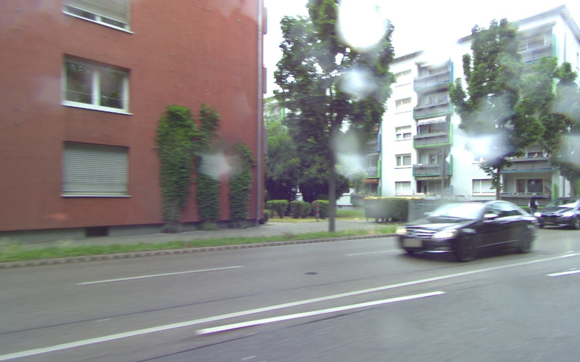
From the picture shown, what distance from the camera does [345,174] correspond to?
27.0 metres

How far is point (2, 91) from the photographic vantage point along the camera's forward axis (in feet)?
33.9

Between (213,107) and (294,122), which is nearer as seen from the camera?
(294,122)

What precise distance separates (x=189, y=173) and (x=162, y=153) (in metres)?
1.37

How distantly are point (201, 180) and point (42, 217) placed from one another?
17.4ft

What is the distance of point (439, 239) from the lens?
8814 millimetres

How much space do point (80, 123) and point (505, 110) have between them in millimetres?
19634

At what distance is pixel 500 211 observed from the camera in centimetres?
915

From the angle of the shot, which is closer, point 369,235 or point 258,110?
point 369,235

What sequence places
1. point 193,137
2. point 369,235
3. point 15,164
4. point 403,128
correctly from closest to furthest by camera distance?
1. point 15,164
2. point 369,235
3. point 193,137
4. point 403,128

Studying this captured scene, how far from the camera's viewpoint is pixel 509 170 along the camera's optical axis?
3058 centimetres

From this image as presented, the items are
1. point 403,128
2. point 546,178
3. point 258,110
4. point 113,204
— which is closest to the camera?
point 113,204

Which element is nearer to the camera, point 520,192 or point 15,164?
point 15,164

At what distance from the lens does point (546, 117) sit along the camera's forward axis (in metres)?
24.3

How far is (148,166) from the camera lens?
13.1 m

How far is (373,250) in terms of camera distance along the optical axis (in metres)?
9.31

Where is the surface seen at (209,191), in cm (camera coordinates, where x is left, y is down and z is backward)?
(323, 39, -1441)

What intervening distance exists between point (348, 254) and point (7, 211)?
31.7ft

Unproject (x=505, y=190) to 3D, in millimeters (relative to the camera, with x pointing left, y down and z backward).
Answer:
(-17659, 762, -29222)

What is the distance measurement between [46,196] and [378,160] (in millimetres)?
32821

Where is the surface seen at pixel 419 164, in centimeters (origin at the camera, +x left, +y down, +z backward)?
(-1266, -157, -3515)

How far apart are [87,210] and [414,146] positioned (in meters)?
31.2

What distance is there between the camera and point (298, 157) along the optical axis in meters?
26.1
